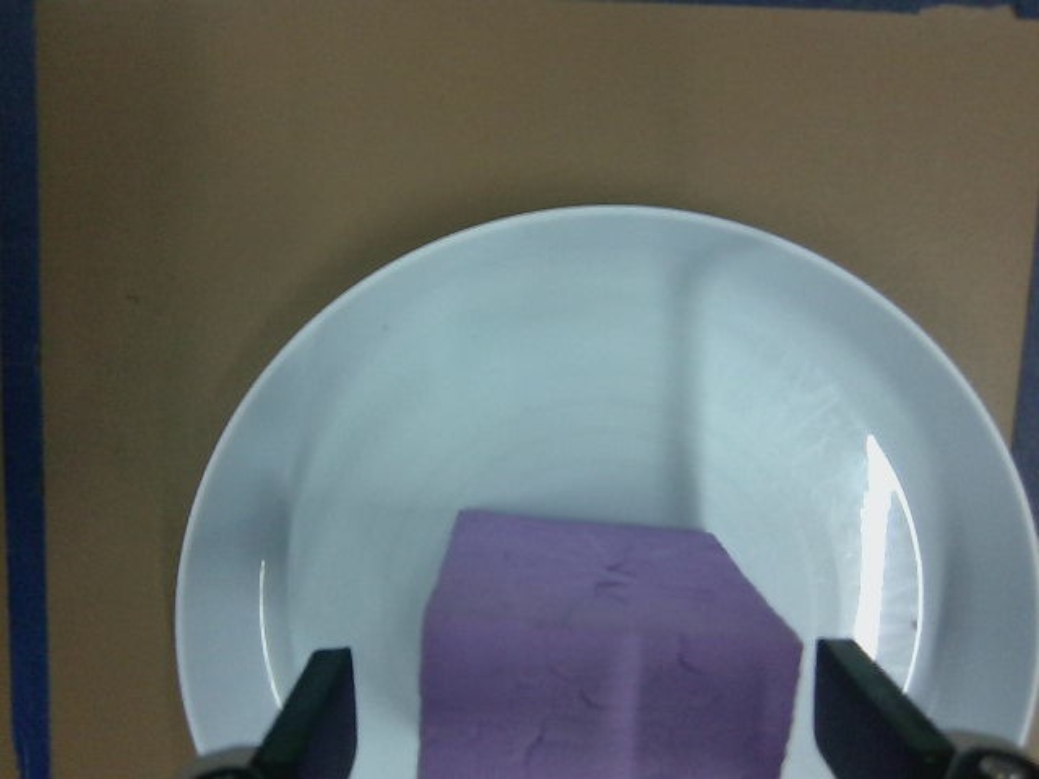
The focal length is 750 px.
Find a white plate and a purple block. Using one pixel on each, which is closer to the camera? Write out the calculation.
White plate: at (536, 374), depth ≈ 17.4 cm
Purple block: at (607, 648), depth ≈ 12.3 cm
Depths: 12.3 < 17.4
Answer: purple block
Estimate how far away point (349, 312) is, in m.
0.170
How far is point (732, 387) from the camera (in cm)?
17.2
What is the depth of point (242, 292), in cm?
17.9
